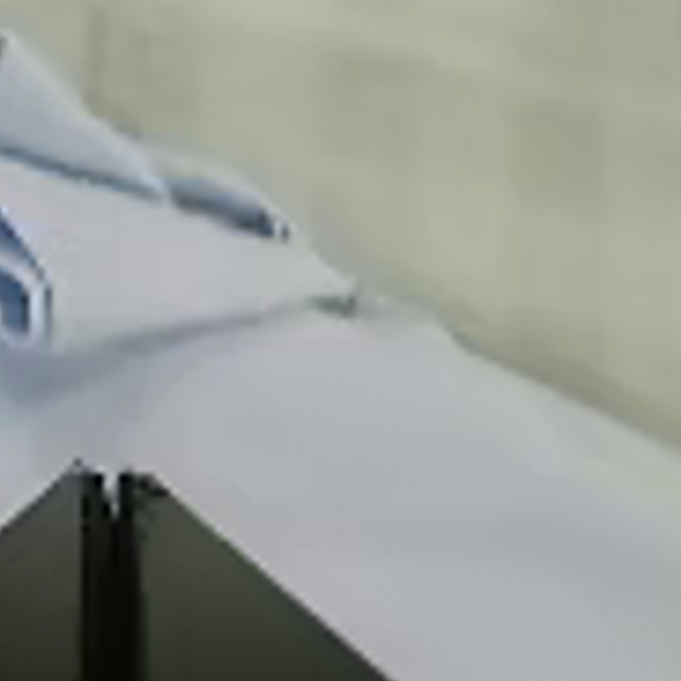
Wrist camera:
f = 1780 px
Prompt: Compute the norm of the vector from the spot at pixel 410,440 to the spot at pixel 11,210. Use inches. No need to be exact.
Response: 5 in.

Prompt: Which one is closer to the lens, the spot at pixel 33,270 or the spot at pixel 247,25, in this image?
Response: The spot at pixel 33,270.

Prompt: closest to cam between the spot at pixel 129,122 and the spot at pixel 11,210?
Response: The spot at pixel 11,210.

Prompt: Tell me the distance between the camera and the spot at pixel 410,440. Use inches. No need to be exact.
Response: 18 in.

